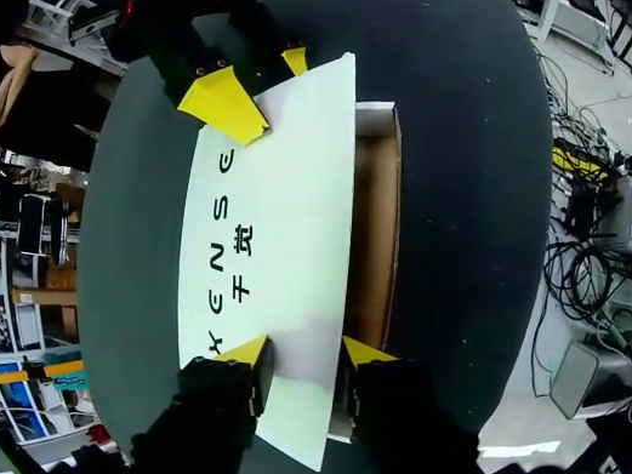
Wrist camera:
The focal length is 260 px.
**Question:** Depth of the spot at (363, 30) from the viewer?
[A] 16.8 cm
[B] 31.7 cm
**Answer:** [A] 16.8 cm

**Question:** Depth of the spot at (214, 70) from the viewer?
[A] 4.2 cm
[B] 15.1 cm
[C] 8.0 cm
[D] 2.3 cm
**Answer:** [C] 8.0 cm

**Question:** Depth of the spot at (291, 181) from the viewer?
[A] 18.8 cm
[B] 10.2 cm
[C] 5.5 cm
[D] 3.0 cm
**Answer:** [B] 10.2 cm

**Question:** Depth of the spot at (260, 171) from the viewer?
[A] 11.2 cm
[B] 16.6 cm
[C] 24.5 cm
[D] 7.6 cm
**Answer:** [A] 11.2 cm

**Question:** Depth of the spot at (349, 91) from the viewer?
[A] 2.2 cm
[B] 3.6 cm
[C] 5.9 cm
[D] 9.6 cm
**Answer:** [D] 9.6 cm

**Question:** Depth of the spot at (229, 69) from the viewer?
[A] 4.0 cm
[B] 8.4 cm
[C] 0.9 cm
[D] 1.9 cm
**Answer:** [B] 8.4 cm

